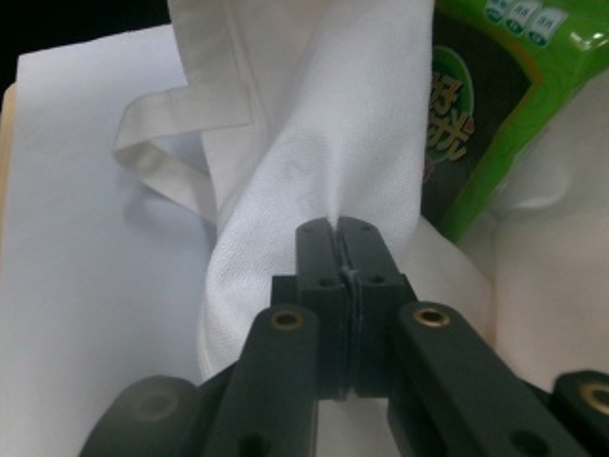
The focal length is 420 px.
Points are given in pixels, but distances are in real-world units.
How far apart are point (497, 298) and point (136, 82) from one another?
299mm

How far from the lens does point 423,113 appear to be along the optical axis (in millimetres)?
128

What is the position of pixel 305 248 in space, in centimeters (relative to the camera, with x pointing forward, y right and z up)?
(9.6, 0.0, -0.5)

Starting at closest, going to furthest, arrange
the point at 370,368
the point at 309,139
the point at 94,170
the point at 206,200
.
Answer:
the point at 370,368, the point at 309,139, the point at 206,200, the point at 94,170

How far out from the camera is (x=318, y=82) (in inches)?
5.09

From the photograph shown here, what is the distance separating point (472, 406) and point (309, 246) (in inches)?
2.08

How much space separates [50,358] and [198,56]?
16.4cm

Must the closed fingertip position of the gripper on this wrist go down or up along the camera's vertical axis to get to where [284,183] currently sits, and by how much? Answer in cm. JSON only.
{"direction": "up", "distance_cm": 2.0}

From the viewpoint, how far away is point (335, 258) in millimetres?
94

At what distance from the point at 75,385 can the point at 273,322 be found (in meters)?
0.163

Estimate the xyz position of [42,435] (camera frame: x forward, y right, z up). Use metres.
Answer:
(0.175, -0.113, -0.089)

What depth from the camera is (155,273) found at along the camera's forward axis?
8.70 inches

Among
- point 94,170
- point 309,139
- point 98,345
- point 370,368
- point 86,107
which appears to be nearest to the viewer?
point 370,368

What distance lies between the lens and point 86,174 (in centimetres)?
26.8

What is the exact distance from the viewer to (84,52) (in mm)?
355

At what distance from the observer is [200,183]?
24.5 centimetres

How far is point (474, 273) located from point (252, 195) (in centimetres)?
12.3

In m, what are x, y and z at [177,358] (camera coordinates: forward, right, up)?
(0.192, -0.059, -0.061)

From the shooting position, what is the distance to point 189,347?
19.6 cm

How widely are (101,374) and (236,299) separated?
10.8 centimetres

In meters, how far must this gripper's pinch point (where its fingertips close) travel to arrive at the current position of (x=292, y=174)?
0.029

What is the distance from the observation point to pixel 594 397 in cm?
5.7

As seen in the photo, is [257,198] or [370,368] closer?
[370,368]

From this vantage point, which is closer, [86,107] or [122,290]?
[122,290]

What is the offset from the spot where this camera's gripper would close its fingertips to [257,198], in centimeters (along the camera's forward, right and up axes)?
(1.4, -2.1, 1.5)

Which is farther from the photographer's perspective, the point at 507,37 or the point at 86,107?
the point at 86,107

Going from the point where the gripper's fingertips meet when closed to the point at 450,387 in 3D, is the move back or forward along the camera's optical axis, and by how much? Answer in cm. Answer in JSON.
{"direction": "back", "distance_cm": 5.7}
